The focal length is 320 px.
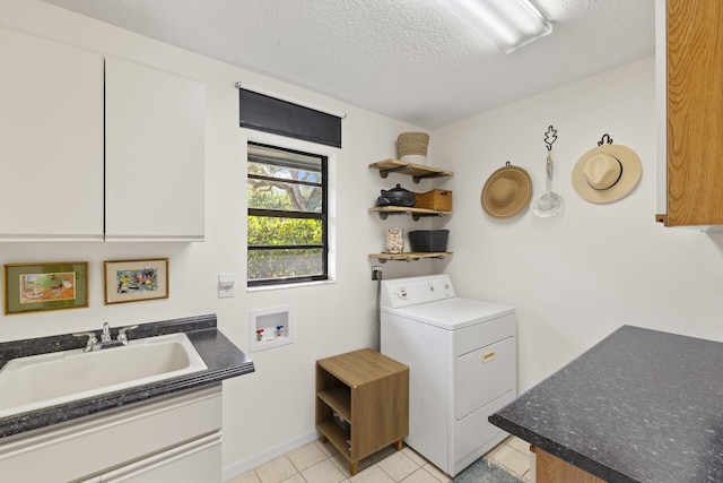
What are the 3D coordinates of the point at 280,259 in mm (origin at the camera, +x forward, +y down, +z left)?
(2273, 130, 581)

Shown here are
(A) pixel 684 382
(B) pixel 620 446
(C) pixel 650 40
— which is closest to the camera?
(B) pixel 620 446

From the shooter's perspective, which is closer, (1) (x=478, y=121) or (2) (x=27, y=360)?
(2) (x=27, y=360)

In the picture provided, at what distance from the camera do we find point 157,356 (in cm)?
158

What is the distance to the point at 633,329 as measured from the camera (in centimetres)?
177

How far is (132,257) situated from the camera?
162 cm

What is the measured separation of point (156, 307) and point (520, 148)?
263 centimetres

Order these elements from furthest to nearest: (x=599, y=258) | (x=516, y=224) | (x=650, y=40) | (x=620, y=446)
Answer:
(x=516, y=224)
(x=599, y=258)
(x=650, y=40)
(x=620, y=446)

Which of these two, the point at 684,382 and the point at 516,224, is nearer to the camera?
the point at 684,382

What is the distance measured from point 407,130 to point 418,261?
1.20 m

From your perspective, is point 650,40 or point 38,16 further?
point 650,40

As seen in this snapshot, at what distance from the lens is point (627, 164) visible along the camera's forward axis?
6.26ft

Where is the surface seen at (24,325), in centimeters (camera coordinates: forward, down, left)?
(140, 37, 149)

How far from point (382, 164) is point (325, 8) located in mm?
1168

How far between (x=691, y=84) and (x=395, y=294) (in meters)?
1.96

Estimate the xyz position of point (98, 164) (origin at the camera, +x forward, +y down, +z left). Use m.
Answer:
(1.34, -0.32, 1.11)

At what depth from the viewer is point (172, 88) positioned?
150 cm

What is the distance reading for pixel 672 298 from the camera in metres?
1.77

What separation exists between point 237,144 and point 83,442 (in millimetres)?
1560

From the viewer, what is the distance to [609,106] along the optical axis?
1.98 metres

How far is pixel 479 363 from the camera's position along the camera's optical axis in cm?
204

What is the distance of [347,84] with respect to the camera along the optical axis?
84.7 inches

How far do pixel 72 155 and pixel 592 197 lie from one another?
2.76 m
